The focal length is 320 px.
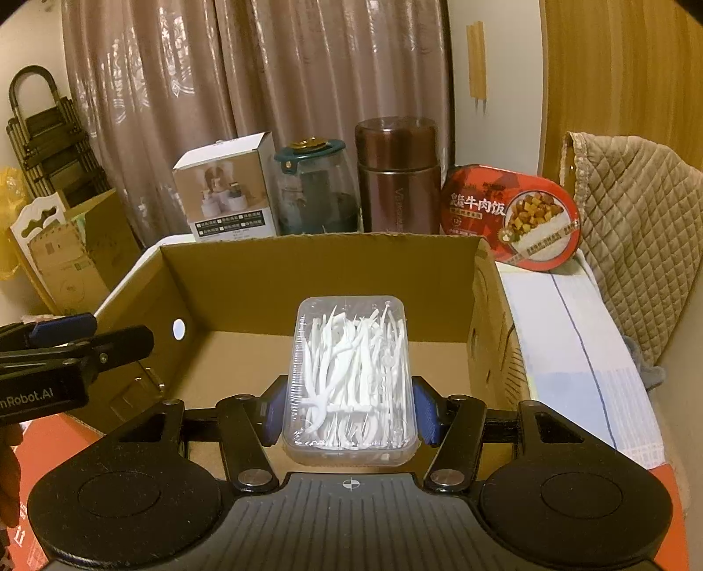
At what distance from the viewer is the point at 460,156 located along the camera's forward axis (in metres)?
1.07

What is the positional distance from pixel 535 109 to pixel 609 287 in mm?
348

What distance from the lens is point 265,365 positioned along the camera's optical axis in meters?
0.34

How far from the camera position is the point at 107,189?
141.8cm

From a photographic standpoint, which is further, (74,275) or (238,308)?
(74,275)

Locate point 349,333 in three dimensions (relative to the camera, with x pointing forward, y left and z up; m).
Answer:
(0.143, 0.001, -0.013)

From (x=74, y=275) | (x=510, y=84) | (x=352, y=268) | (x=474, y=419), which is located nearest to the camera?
(x=474, y=419)

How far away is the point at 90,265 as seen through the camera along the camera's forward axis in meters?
0.85

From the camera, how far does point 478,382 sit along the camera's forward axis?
255 millimetres

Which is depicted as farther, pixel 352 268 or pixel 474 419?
pixel 352 268

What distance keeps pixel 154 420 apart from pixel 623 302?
730 mm

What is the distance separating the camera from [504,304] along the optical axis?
0.632ft

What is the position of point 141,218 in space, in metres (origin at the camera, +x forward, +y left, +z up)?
(1.516, 1.166, 0.473)

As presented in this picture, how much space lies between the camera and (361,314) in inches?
5.88

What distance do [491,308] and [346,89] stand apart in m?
1.20

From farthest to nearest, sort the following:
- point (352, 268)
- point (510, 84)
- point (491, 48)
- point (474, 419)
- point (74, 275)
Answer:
1. point (74, 275)
2. point (491, 48)
3. point (510, 84)
4. point (352, 268)
5. point (474, 419)

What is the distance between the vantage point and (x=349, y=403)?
0.12 meters

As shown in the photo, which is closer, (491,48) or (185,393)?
(185,393)

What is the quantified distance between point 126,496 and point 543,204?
0.47 metres

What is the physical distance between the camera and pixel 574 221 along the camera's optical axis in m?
0.35

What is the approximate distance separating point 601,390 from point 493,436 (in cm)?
28.0

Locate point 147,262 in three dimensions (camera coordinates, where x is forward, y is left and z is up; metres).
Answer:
(0.300, 0.217, 0.045)

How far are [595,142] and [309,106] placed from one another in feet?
3.69
